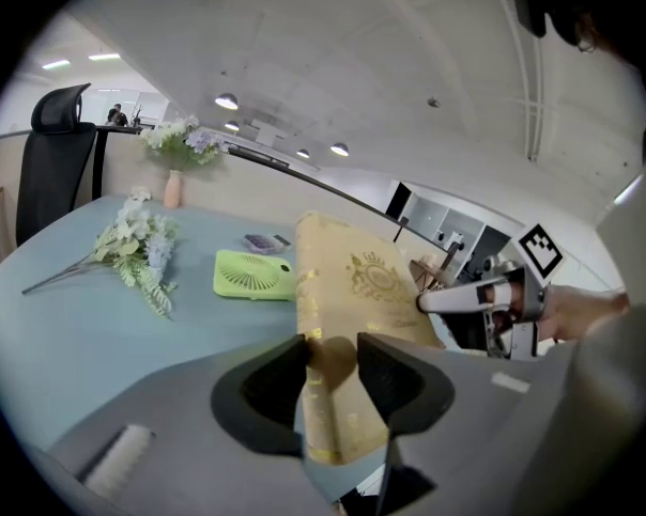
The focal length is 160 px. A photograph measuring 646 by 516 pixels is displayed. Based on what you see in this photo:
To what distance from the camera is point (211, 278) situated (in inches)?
10.68

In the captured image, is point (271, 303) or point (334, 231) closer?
point (334, 231)

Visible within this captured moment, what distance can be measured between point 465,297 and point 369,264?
107mm

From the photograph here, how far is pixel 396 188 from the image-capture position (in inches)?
166.68

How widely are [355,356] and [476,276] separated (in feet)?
18.33

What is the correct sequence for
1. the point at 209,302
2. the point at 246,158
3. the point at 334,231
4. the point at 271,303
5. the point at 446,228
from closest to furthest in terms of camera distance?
the point at 334,231 < the point at 209,302 < the point at 271,303 < the point at 246,158 < the point at 446,228

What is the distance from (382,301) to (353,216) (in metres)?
0.90

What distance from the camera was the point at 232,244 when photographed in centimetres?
41.7

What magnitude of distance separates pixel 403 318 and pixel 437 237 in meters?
5.45

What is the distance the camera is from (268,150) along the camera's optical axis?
554.2 cm

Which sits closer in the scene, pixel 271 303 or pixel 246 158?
pixel 271 303

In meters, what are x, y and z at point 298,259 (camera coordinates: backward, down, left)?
(-0.134, 0.001, 0.020)

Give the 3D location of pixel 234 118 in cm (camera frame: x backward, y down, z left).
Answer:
(-405.1, -478.8, 304.5)

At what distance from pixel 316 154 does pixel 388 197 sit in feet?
12.02

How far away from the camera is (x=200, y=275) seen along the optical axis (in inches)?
10.42

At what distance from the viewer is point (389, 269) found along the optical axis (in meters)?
0.16

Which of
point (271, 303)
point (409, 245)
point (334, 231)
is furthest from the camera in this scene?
point (409, 245)

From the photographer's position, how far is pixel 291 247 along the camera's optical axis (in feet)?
1.74

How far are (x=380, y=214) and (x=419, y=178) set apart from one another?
320.4 cm

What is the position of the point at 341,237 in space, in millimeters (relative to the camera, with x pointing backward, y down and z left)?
(-153, -20, -18)

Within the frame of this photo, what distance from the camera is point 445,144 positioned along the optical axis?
2514 millimetres

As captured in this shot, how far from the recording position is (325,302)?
4.55 inches

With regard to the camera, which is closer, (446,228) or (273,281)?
(273,281)
